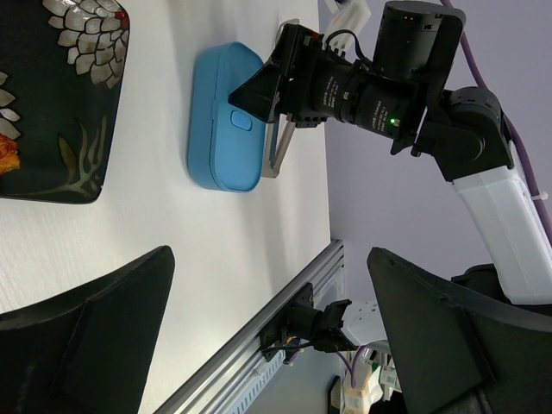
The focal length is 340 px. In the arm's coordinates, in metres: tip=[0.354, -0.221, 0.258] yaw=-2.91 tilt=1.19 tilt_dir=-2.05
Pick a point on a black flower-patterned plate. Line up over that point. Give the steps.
Black flower-patterned plate: at (62, 47)
Where the gripper would land: (21, 216)
Offset right in the image ≈ 0.031 m
Offset up in the image ≈ 0.144 m
Image right, in the arm's axes = (cos(yaw), sin(yaw)) = (cos(-2.91), sin(-2.91)) = (-0.973, -0.230)
Image up, in the arm's axes = (-sin(yaw), cos(yaw)) = (0.230, -0.973)
Move = offset right × image right + offset up × image up = 0.031 × (-0.973, -0.230) + 0.144 × (0.230, -0.973) = (0.003, -0.147) m
New position = tip + move = (0.354, -0.221) + (0.003, -0.147) = (0.357, -0.368) m
Distance to move = √(0.003² + (-0.147)²) = 0.147 m
Lined up before moving (within 0.02 m)? 0.147 ≥ 0.02, so no
